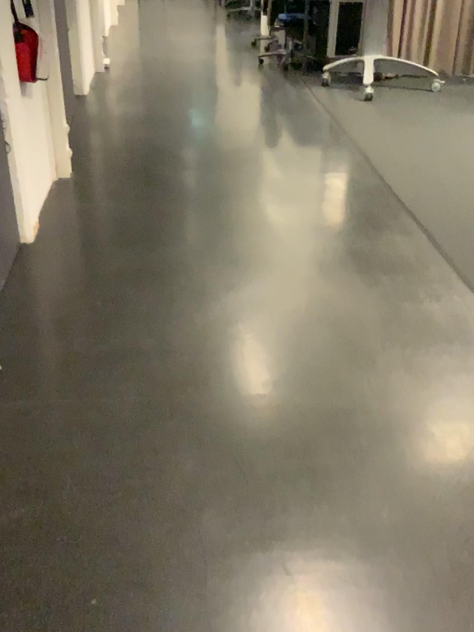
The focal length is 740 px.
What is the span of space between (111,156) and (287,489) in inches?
134

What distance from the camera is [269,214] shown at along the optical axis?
400cm

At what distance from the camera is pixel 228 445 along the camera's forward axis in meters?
2.26

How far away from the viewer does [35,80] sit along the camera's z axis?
3.89 meters

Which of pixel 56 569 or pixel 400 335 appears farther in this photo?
pixel 400 335

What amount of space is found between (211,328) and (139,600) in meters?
1.33

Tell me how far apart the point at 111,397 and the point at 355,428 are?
821 mm

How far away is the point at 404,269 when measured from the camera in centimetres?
340

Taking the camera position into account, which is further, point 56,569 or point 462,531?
point 462,531

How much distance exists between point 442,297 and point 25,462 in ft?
6.15

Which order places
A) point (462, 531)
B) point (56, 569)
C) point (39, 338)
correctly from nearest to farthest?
point (56, 569) < point (462, 531) < point (39, 338)

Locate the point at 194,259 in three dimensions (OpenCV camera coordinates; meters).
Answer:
(-0.20, -0.27, 3.47)

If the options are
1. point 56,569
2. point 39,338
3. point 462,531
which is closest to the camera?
point 56,569

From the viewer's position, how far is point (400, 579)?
1.80 metres

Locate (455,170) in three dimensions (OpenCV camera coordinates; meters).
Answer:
(1.39, -0.93, 4.72)

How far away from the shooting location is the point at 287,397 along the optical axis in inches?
98.0

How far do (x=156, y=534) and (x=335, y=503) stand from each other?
501mm

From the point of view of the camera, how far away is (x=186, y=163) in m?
4.81

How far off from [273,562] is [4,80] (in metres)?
2.46

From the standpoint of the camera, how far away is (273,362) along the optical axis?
2.68 metres

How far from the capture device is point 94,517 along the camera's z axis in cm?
198

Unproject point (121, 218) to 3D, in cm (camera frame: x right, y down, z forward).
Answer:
(-62, -52, 394)
